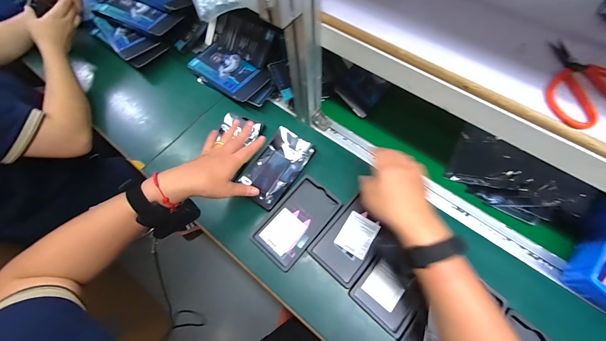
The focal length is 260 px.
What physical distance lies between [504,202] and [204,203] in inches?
21.61

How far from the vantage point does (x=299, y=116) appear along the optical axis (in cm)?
55.2

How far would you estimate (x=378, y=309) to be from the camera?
409 mm

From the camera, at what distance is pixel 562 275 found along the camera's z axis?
417 millimetres

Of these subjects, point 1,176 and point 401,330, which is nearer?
point 401,330

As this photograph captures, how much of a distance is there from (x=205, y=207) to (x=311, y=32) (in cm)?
35.9

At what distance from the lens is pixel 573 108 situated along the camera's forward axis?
27.9cm

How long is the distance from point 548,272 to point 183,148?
704 millimetres

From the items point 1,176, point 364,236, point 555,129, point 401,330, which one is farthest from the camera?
point 1,176

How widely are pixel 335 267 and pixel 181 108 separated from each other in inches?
19.51

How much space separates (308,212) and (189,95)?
0.40m

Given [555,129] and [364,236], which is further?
[364,236]

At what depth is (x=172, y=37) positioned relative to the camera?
24.62 inches

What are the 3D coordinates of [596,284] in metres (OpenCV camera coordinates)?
(0.416, 0.161, 0.364)

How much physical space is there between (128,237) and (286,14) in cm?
35.0

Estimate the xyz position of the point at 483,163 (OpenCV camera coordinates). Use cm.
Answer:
(34.2, -1.4, 48.5)

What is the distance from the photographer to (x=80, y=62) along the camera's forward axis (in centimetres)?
65.0

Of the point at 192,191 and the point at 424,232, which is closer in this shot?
the point at 424,232

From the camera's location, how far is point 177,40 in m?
0.64

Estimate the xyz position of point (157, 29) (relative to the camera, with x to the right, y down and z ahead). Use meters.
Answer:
(-0.340, -0.330, 0.599)

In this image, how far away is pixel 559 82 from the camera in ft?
0.96

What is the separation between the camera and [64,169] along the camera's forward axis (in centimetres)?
63.5

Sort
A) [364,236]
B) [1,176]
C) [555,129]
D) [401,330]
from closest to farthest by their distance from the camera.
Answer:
[555,129]
[401,330]
[364,236]
[1,176]
